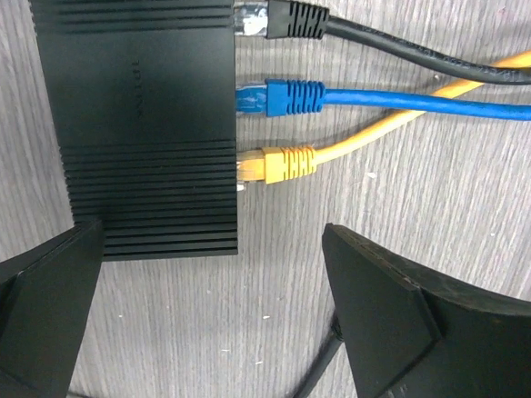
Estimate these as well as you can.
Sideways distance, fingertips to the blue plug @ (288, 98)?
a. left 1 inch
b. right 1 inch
b.
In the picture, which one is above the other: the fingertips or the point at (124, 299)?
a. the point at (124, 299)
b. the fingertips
b.
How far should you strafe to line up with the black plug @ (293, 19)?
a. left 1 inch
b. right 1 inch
b.
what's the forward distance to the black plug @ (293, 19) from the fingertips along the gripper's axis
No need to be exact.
2 inches
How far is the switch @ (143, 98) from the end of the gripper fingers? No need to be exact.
2 inches
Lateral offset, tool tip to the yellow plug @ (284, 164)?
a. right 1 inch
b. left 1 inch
a.
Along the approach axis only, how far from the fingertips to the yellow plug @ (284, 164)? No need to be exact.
1 inch
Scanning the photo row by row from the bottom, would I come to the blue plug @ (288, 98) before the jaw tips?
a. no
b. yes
a.
